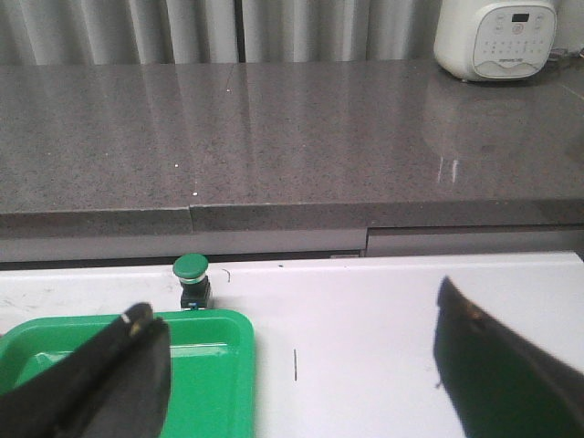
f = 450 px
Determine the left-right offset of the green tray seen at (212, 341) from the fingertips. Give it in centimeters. Left by 8.9 centimeters.
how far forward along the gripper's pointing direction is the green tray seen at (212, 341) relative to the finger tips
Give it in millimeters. ~309 millimeters.
